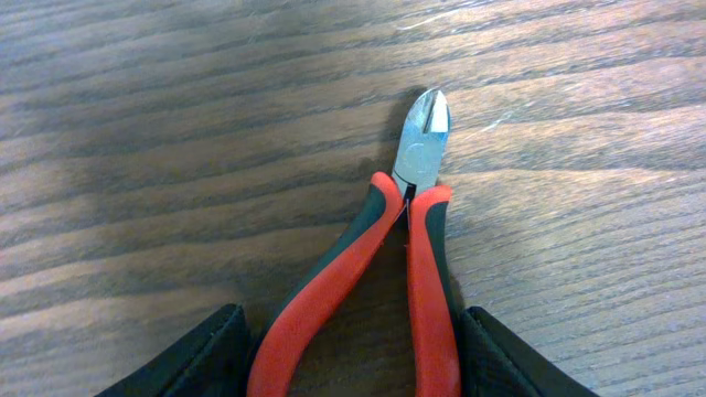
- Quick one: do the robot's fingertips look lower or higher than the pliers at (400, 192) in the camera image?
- Lower
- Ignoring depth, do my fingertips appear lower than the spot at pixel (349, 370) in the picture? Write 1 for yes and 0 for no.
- 0
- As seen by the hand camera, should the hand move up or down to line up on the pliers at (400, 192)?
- Up
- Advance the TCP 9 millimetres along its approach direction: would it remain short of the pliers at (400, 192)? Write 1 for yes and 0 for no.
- 1
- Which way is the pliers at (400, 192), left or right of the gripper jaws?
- Right
